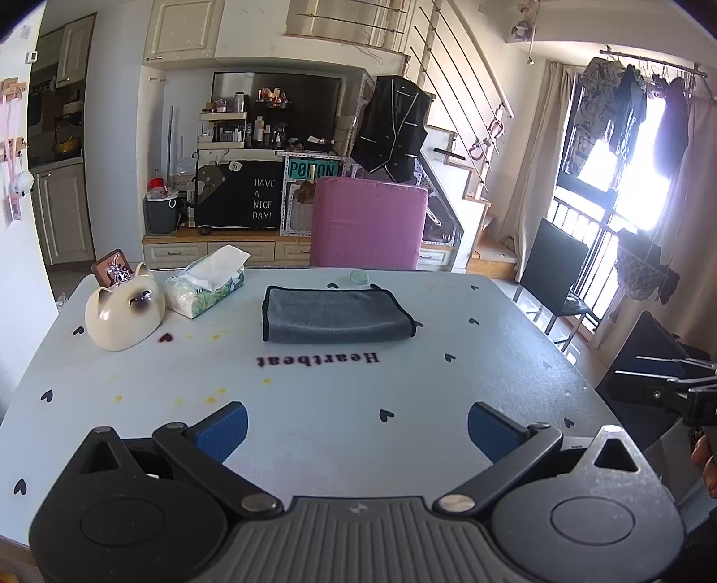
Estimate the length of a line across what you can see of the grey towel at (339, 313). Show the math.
Real size ~ 29.6 cm
Endpoints: (263, 315), (408, 313)
Size in the image = sqrt((408 - 263)**2 + (315 - 313)**2) = 145 px
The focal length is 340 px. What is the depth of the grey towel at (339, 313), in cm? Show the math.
Depth = focal length * real size / size in the image = 340 * 29.6 / 145 = 69.4 cm
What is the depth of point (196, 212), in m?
2.061
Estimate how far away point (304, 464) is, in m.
0.418
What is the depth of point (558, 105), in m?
2.166
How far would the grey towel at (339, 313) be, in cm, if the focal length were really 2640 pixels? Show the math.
Depth = focal length * real size / size in the image = 2640 * 29.6 / 145 = 538.9 cm
